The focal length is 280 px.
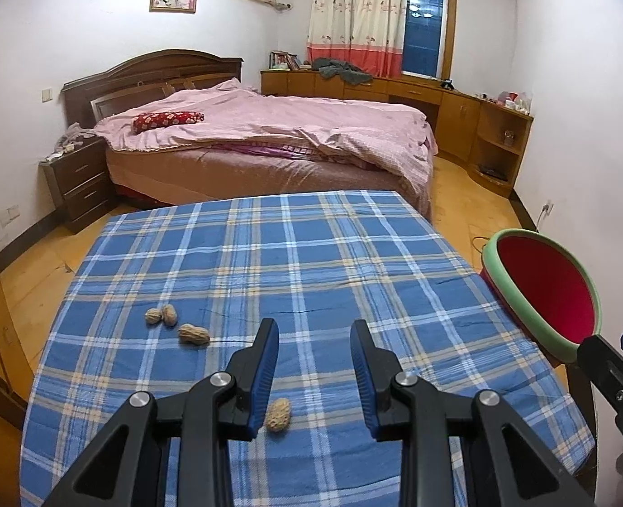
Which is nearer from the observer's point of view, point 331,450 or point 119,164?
point 331,450

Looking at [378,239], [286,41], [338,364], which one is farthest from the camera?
[286,41]

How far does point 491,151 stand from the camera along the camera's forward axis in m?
2.184

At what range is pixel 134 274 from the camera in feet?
1.023

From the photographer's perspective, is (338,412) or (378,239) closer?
(338,412)

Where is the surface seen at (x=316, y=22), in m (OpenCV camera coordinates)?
(0.037, -3.017, 2.722)

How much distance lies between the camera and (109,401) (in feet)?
0.573

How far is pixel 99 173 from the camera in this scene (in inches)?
54.44

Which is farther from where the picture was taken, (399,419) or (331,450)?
(331,450)

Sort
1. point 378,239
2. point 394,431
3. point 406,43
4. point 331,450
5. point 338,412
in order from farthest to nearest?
point 406,43 → point 378,239 → point 338,412 → point 331,450 → point 394,431

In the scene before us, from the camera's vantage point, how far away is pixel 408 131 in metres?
1.267

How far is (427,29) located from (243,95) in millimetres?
2432

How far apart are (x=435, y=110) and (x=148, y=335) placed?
333.7cm

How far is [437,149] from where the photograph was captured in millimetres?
2240

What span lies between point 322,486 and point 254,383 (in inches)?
5.61

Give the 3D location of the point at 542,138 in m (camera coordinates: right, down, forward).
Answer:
(1.716, -0.865, 1.401)

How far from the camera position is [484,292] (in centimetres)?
30.3

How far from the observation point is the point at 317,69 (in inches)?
115.17

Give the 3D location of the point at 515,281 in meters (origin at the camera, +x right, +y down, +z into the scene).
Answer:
(0.381, 0.052, 0.416)

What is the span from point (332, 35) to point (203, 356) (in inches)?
152.40

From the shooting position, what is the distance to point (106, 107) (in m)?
1.426

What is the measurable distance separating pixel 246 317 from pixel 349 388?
124mm

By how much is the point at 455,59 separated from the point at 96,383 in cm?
382.6
